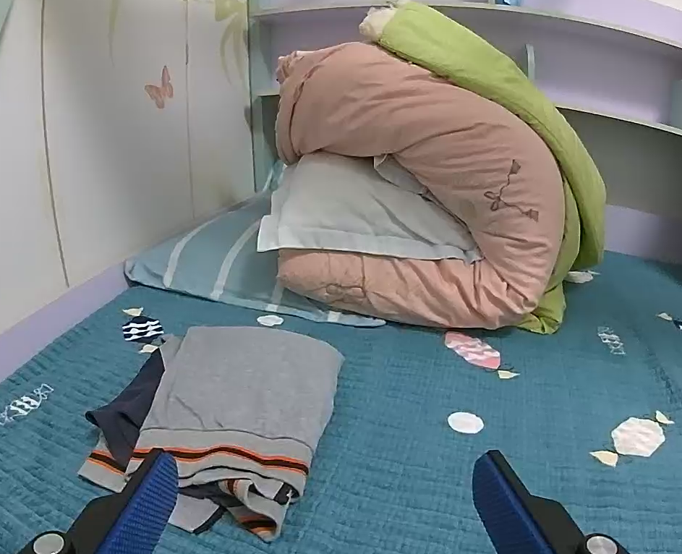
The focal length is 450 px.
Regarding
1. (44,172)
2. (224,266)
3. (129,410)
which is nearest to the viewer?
(129,410)

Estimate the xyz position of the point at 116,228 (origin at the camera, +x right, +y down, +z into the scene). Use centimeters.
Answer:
(-42.6, -10.4, 77.0)

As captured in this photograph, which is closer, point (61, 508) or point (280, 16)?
point (61, 508)

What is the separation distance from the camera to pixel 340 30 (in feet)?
3.680

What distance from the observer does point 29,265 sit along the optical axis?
0.577 meters

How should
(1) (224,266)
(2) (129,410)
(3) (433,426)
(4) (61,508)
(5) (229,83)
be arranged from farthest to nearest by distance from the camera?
(5) (229,83), (1) (224,266), (3) (433,426), (2) (129,410), (4) (61,508)

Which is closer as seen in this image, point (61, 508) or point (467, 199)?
point (61, 508)

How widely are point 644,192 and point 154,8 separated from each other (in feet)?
4.346

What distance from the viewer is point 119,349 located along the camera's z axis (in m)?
0.609

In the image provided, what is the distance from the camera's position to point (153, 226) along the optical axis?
87.9 cm

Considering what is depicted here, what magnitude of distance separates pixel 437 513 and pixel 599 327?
538mm

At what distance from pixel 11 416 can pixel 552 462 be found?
0.664 metres

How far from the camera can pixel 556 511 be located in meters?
0.079

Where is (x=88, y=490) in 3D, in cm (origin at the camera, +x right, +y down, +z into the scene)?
(-25.6, 20.8, 35.7)

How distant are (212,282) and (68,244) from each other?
27.4 cm

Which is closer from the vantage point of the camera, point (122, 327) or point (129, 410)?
point (129, 410)

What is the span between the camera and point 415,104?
26.15 inches

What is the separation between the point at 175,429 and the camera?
0.417 metres

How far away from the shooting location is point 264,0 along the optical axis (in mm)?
1134

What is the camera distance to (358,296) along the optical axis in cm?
70.2

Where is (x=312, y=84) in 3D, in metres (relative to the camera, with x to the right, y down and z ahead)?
(-0.045, -0.333, 0.712)

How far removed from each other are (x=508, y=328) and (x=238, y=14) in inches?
41.87

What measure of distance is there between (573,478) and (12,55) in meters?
0.937
